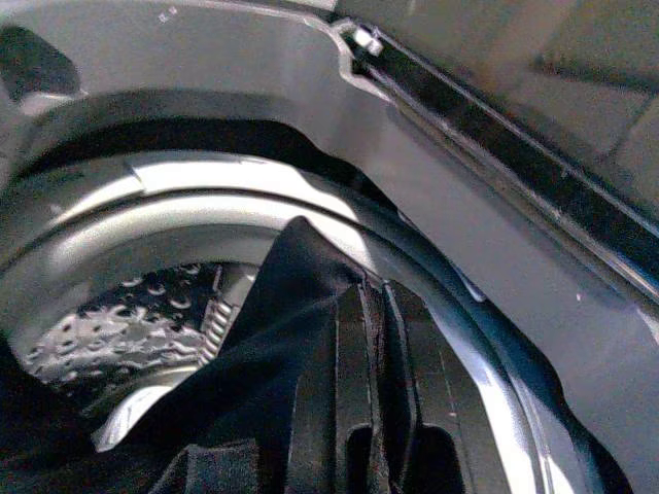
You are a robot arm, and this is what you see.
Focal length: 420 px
Determine whether the spot at pixel column 395, row 372 is located at a distance greater than 10 centimetres from the camera.
a) No
b) Yes
=> a
Estimate how far from the lens the spot at pixel column 594, row 213 is.
a) 24.2 centimetres
b) 40.9 centimetres
c) 69.1 centimetres
=> a
Farther one, the spot at pixel column 42, row 29 or the spot at pixel column 457, row 134?
a) the spot at pixel column 42, row 29
b) the spot at pixel column 457, row 134
=> b
Give me the depth of the spot at pixel column 616, row 472.
a) 41.1 centimetres
b) 25.7 centimetres
c) 16.1 centimetres
=> b
